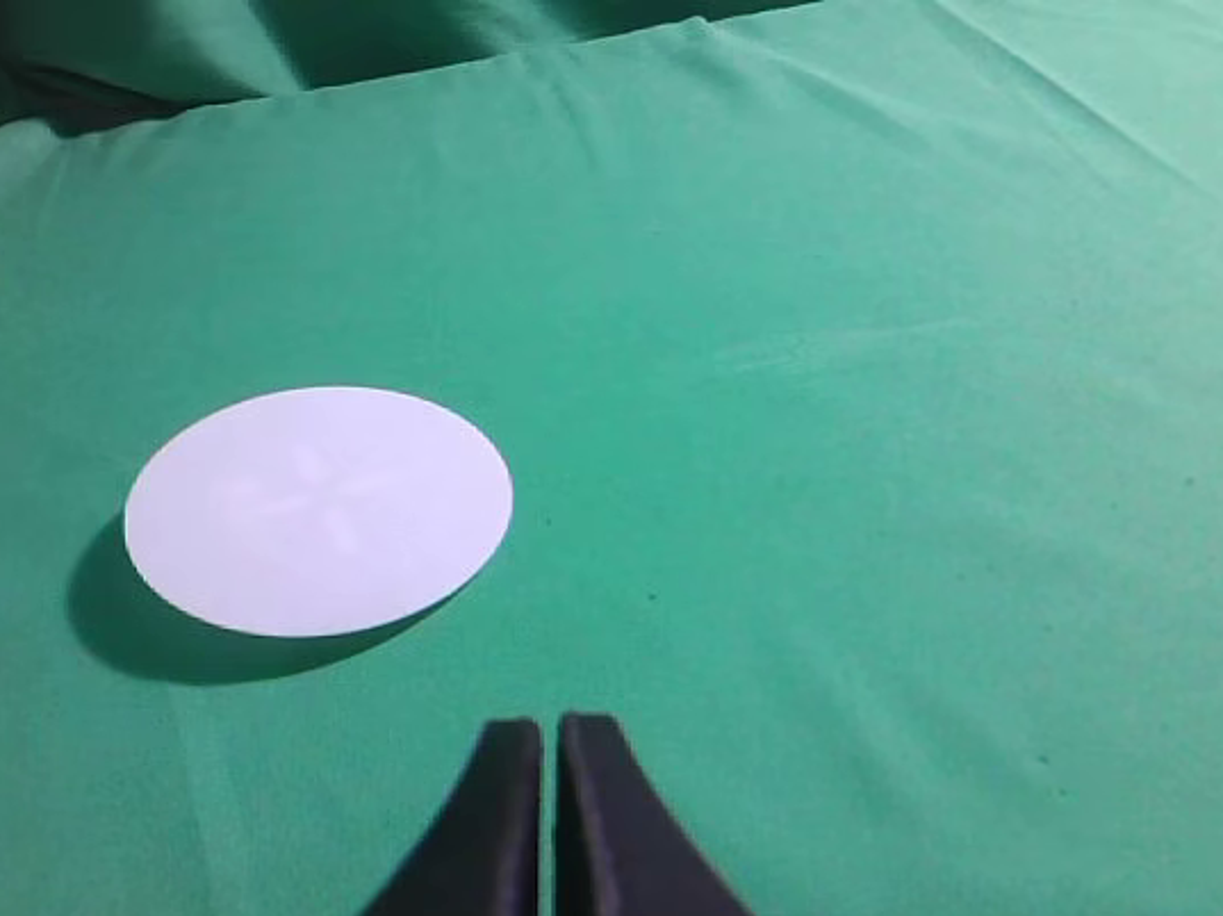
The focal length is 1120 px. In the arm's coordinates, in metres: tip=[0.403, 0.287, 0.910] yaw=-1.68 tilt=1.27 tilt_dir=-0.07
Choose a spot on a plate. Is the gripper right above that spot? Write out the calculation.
Plate: pixel (317, 509)
Going straight down, the gripper lands: below the picture
Gap right in the picture ≈ -0.084 m
Gap up in the picture ≈ 0.194 m
Picture right, in the arm's axes = (cos(yaw), sin(yaw)) = (cos(-1.68), sin(-1.68)) = (-0.109, -0.994)
Picture up, in the arm's axes = (-sin(yaw), cos(yaw)) = (0.994, -0.109)
Move = gap right × picture right + gap up × picture up = -0.084 × (-0.109, -0.994) + 0.194 × (0.994, -0.109) = (0.202, 0.062) m
New position = tip + move = (0.403, 0.287) + (0.202, 0.062) = (0.605, 0.349) m
Length of the move = √(0.202² + 0.062²) = 0.211 m
Lined up (within 0.02 m)? 0.211 ≥ 0.02, so no
